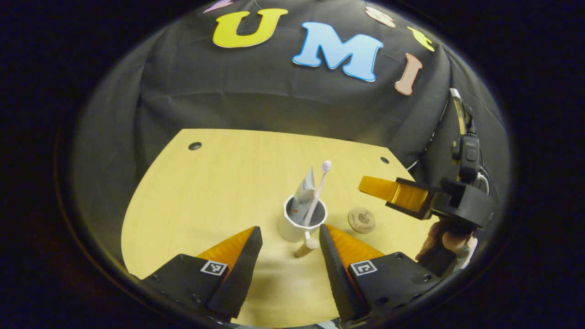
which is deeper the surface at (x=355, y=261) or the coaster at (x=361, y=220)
coaster at (x=361, y=220)
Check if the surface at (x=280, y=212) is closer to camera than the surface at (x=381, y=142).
Yes
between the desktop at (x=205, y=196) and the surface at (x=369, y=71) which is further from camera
surface at (x=369, y=71)
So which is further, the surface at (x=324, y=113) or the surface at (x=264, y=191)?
surface at (x=324, y=113)
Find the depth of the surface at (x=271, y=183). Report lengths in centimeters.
40.4
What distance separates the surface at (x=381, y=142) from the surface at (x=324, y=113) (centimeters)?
43.5
